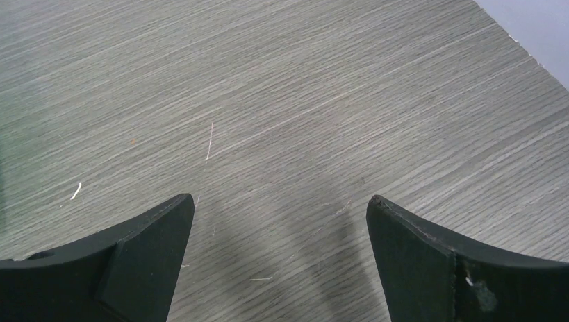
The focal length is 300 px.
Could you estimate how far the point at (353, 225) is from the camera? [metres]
Approximately 0.180 m.
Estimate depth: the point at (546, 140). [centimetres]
Estimated at 19.6 cm.
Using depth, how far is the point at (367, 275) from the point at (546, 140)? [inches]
About 5.9 in apart.
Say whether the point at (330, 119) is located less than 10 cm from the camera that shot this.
no
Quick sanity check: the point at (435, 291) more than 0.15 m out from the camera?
no
